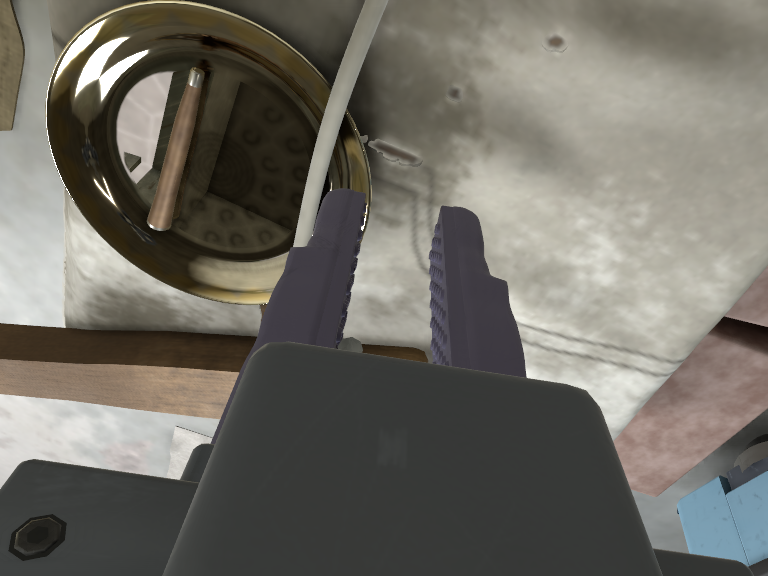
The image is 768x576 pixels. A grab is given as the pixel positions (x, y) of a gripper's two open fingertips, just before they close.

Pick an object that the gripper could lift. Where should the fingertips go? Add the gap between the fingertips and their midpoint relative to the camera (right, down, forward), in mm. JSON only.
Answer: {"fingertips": [[149, 137], [210, 164]], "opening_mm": 32, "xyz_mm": [-103, -69, 295]}

